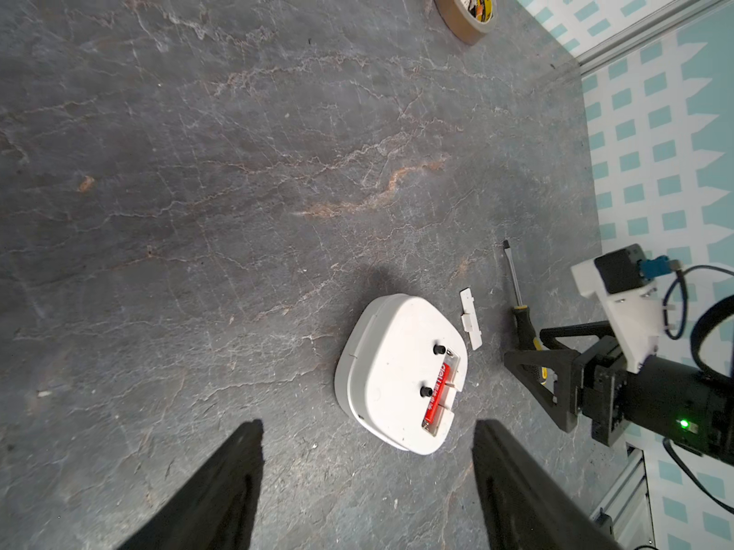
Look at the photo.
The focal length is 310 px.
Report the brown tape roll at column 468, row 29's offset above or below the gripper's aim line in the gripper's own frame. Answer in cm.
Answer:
up by 15cm
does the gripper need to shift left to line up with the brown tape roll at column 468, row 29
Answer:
no
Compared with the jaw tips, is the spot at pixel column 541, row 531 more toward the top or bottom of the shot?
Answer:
bottom
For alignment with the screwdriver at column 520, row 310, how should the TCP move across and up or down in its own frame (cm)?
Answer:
right by 18cm, down by 11cm
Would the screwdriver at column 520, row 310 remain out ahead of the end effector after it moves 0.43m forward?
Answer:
no
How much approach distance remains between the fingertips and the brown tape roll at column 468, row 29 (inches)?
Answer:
about 14in
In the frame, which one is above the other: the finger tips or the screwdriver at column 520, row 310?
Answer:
the screwdriver at column 520, row 310
